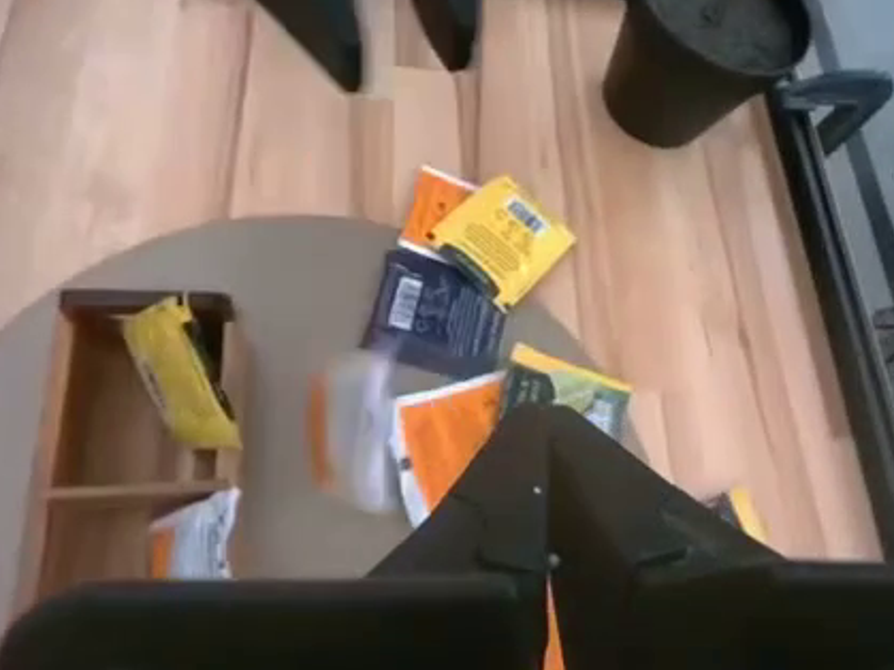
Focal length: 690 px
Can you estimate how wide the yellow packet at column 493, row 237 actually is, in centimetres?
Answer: Approx. 6.3 centimetres
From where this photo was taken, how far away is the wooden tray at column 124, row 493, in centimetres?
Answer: Approx. 27.7 centimetres
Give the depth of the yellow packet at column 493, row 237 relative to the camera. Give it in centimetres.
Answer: Approx. 41.5 centimetres
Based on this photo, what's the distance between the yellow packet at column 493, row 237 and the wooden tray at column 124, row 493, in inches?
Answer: Approx. 9.4 inches
